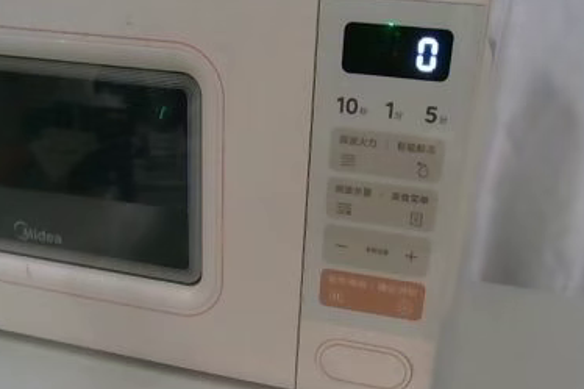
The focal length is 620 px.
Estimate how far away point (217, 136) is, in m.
0.34
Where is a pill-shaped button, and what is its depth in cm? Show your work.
Pixel: (366, 367)
Edges: (318, 357), (410, 373)
Size in the image = √((410 - 318)² + (373 - 357)²) = 93 px
Actual size ≈ 5.5 cm
Depth = focal length · actual size / size in the image = 620 · 5.5 / 93 = 36.7 cm
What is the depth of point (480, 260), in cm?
67.5
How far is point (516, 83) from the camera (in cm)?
60.2
